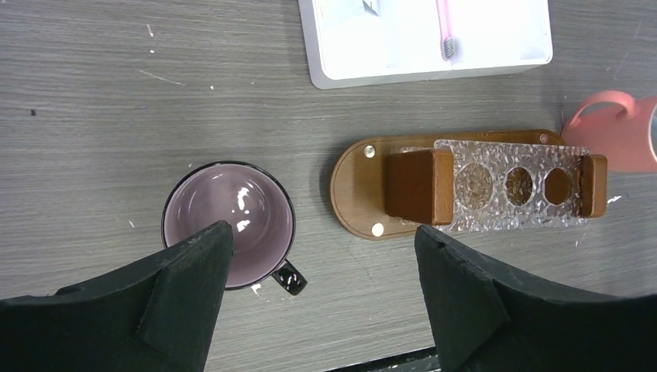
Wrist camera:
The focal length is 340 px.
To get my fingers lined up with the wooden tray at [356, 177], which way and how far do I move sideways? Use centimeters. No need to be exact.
right 3
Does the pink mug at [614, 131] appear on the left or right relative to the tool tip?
right
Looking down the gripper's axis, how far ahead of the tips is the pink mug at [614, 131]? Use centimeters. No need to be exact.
20
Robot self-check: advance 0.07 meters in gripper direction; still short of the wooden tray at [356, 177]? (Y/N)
Y
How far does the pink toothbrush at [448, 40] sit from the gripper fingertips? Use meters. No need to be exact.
0.31
